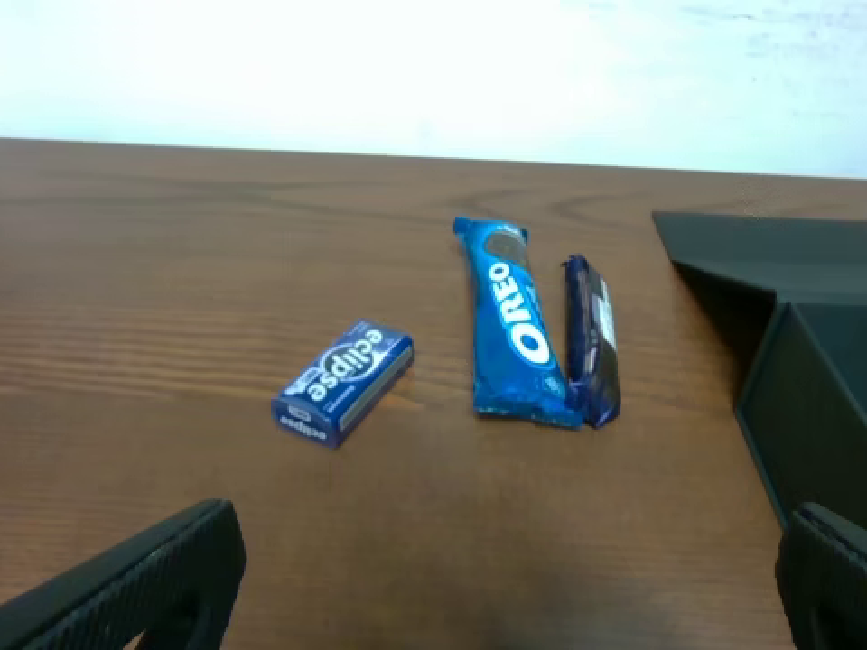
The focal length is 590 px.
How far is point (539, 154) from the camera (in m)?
0.625
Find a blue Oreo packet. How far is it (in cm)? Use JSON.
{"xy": [521, 385], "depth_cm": 30.1}
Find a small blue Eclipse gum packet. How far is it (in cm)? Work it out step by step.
Position in the image: (344, 381)
Opposite edges: (295, 432), (398, 330)
Size in the image = sqrt((398 - 295)^2 + (432 - 330)^2) = 145 px
True size ≈ 7.9 cm
Depth = focal length * true size / size in the image = 590 * 7.9 / 145 = 32.1 cm
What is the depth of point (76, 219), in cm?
46.9
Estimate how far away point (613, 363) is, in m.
0.334
